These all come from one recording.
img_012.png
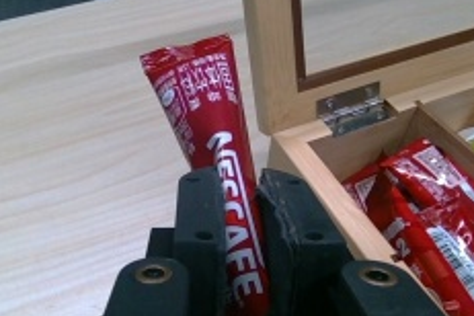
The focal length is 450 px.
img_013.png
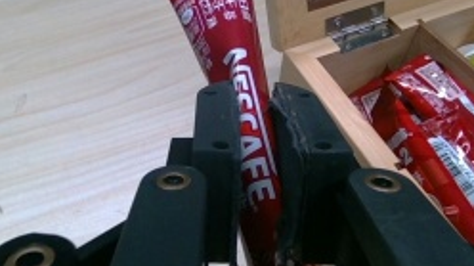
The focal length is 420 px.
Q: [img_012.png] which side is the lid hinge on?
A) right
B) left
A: A
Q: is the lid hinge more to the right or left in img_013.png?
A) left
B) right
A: B
